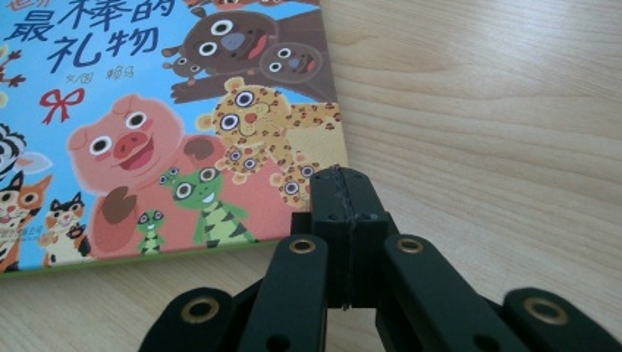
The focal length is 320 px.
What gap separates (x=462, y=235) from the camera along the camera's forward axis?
0.126 m

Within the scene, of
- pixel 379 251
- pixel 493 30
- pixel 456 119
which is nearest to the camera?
pixel 379 251

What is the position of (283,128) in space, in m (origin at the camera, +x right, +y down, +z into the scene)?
(-0.010, -0.019, 0.125)

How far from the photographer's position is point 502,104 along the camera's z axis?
152 millimetres

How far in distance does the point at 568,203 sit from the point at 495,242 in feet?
0.117

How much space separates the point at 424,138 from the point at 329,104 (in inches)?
1.94

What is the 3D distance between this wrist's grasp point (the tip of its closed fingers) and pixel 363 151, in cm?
4.4

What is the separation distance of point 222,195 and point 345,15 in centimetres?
14.2

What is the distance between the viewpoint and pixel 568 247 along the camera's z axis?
4.72 inches

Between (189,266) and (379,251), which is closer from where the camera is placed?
(379,251)

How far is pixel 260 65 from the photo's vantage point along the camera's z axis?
15.5cm

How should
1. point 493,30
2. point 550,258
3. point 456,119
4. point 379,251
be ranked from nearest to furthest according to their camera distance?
point 379,251, point 550,258, point 456,119, point 493,30

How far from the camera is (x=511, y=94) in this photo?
0.154 meters

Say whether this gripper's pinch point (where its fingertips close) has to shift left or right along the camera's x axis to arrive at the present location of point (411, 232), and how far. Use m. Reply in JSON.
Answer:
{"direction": "right", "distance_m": 0.032}

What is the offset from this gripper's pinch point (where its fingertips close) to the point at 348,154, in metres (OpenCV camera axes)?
(0.009, -0.016, 0.037)

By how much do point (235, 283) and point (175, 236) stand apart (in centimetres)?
2.9

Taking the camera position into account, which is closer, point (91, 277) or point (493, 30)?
point (91, 277)

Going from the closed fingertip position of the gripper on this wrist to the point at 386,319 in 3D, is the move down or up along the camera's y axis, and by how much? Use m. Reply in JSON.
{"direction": "down", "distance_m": 0.025}

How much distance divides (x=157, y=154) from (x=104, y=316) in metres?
0.066

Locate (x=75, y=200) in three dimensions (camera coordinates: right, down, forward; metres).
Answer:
(-0.091, 0.010, 0.122)

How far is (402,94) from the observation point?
6.36 inches

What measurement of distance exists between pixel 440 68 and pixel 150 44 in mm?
154

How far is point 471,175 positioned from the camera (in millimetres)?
138

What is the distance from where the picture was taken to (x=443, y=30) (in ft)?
0.589

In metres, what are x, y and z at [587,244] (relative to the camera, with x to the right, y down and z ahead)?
(0.105, 0.026, 0.120)

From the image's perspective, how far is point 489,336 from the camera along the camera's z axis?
1.86 inches

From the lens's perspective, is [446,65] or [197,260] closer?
[197,260]
